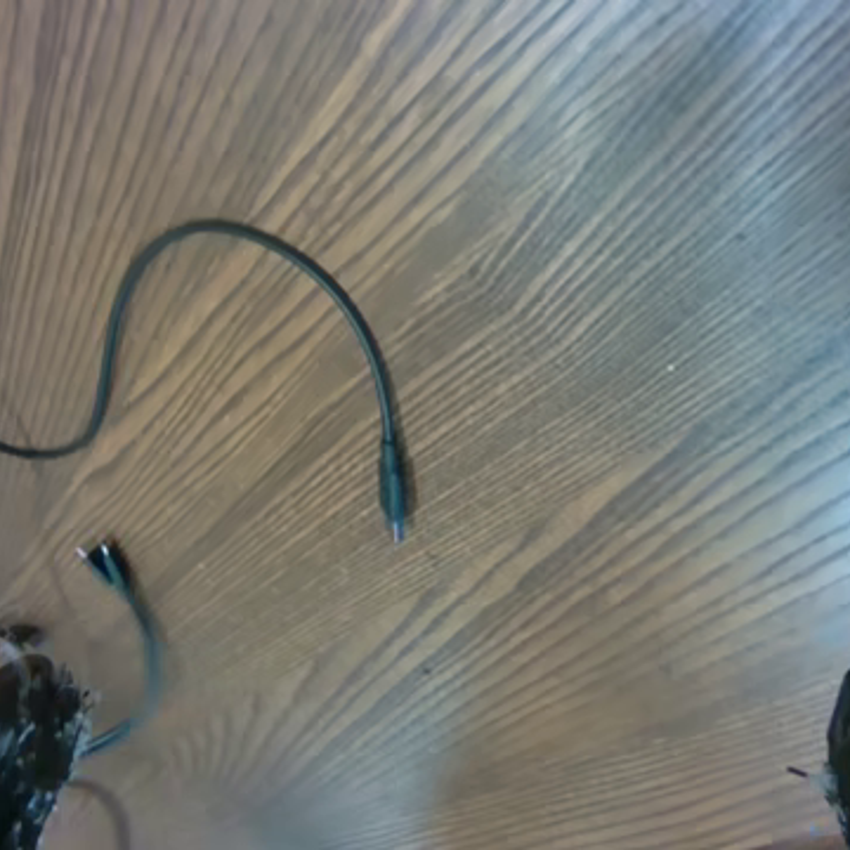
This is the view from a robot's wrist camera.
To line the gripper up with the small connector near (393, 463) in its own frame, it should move 0.031 m left and 0.078 m down.
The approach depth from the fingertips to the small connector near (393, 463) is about 0.213 m.
